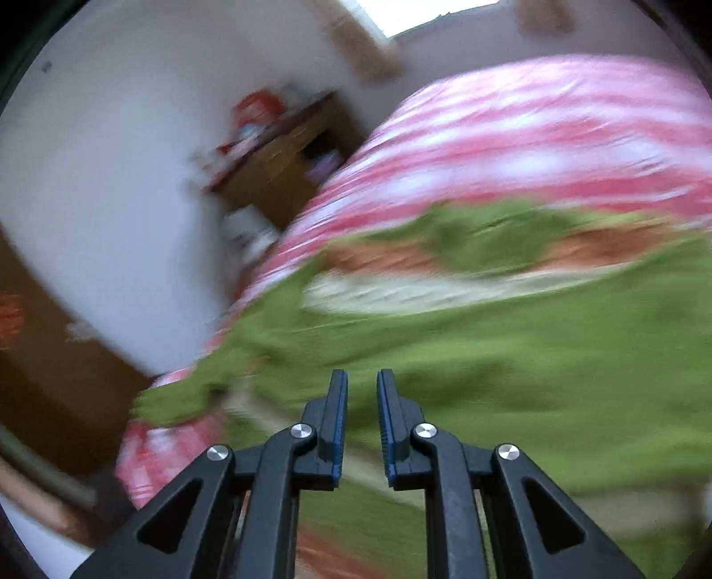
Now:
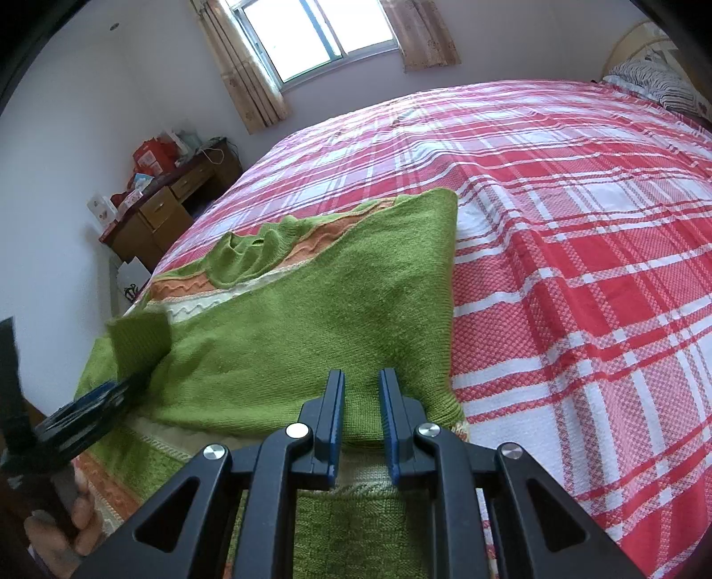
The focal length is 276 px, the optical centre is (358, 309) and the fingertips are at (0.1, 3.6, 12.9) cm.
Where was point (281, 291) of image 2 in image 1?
[573, 306]
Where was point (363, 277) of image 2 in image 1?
[685, 320]
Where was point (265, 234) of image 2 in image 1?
[502, 218]
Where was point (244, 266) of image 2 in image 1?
[483, 254]
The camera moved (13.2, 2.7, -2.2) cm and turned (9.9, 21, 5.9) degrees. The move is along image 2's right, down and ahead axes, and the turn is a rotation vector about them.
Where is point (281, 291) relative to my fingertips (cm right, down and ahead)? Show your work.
Match in image 1: (573, 306)
Lens distortion: too large to triangulate
Depth: about 19.1 cm
Right of the camera: about -5.5 cm
Down from the camera: about -1.2 cm
From the fingertips = (right, down, depth) - fingertips = (-5.5, -1.2, 19.1) - (0.1, 3.6, 12.9) = (-5.6, -4.8, 6.2) cm
Is that point where the fingertips would close? no
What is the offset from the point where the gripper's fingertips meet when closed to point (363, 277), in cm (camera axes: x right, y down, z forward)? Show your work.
Match in image 1: (685, 320)
Lens distortion: too large to triangulate
Depth: about 15.5 cm
Right of the camera = (x - centre x) * depth / focal length = (363 - 358) * 15.5 / 276 = 0.3 cm
Down from the camera = (y - centre y) * depth / focal length = (277 - 309) * 15.5 / 276 = -1.8 cm
From the fingertips = (right, down, depth) - fingertips = (0.3, -1.8, 15.5) - (0.1, 3.6, 12.9) = (0.2, -5.4, 2.6) cm
Is that point where the fingertips would close? no
